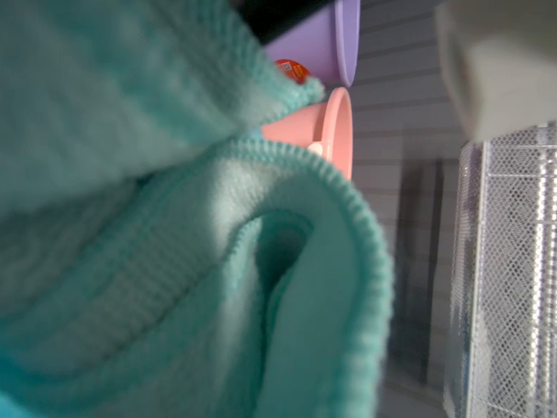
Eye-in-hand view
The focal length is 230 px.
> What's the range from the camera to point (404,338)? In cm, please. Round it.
48 centimetres
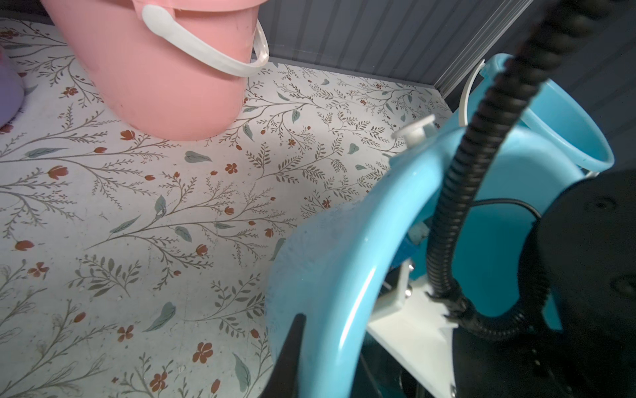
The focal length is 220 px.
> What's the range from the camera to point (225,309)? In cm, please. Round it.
23 centimetres
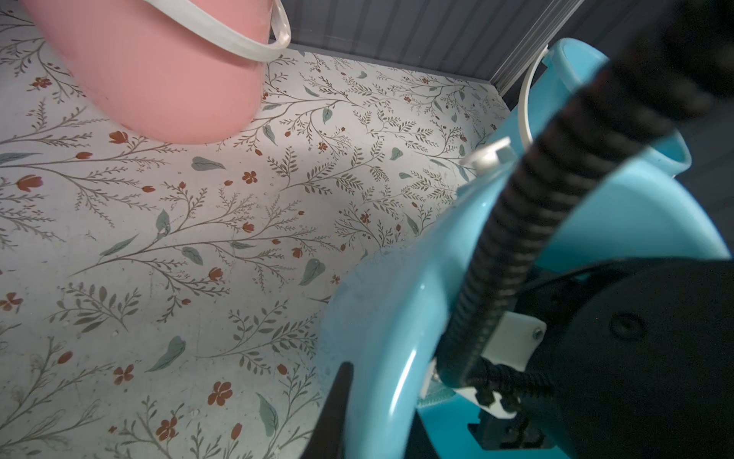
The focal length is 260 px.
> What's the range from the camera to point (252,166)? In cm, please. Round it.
30 centimetres
